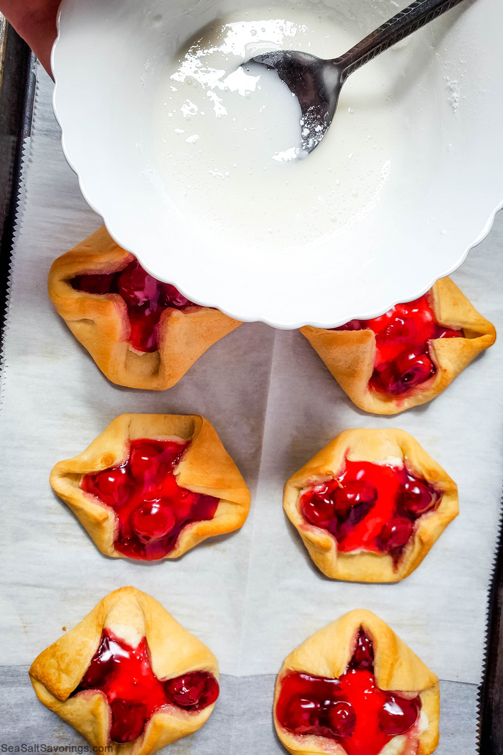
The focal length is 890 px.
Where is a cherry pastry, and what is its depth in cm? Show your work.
Pixel: (153, 487)
Edge pixels: (53, 487), (245, 485)
Apparent size = √((245 − 53)² + (487 − 485)²) = 192 px
Real size ≈ 9.2 cm
Depth = focal length × real size / apparent size = 890 × 9.2 / 192 = 42.6 cm
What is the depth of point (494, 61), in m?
0.348
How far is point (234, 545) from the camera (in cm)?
43.8
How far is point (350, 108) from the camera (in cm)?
37.4
